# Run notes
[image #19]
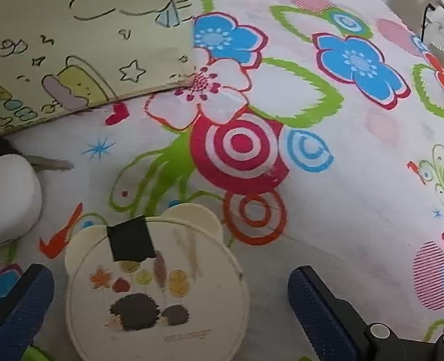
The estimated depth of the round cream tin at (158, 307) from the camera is 10.1 centimetres.
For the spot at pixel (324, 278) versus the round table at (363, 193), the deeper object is the round table at (363, 193).
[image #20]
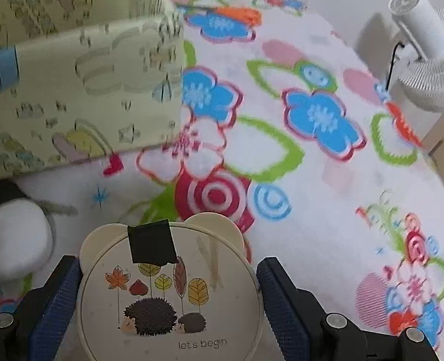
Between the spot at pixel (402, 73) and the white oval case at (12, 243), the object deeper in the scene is the spot at pixel (402, 73).
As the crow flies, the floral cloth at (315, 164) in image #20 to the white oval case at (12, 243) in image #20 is 21.2 centimetres.
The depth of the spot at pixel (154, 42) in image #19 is 13.1 centimetres.
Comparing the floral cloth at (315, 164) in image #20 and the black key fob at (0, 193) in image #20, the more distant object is the floral cloth.
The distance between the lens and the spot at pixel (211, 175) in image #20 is 19.6 centimetres.
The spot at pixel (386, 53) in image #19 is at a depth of 20.9 centimetres.
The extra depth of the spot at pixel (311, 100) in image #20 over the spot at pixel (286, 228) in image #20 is 7.5 centimetres.
